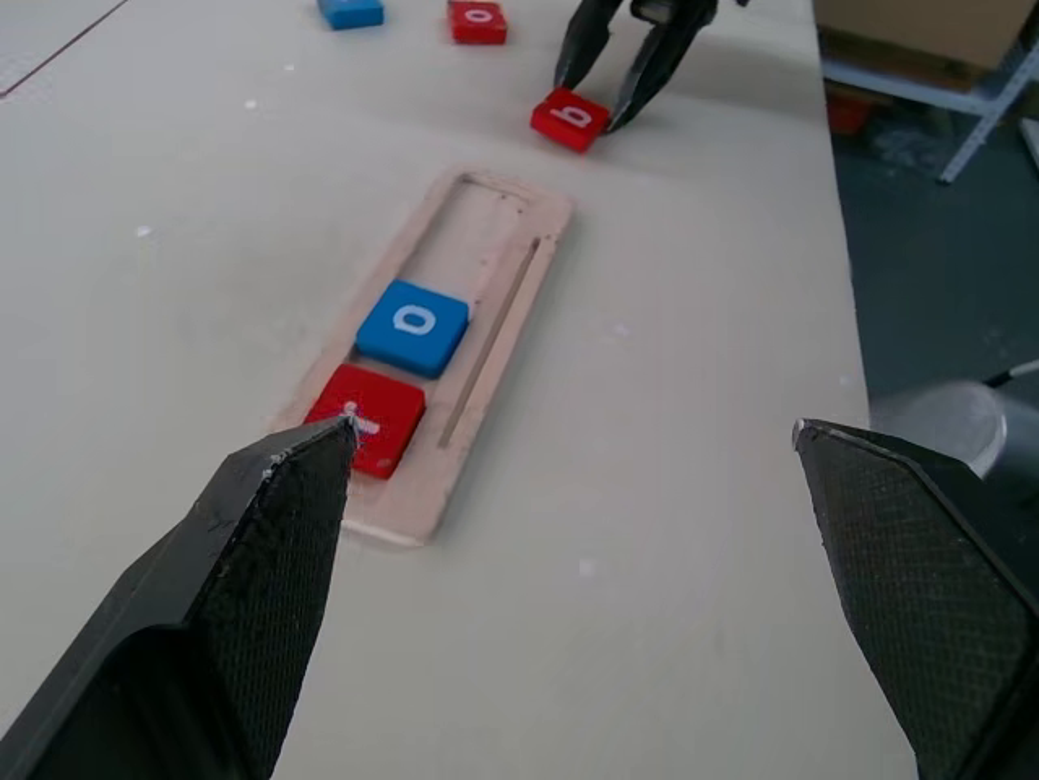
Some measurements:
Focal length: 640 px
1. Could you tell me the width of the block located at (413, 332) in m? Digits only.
0.033
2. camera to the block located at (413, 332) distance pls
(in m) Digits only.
0.226
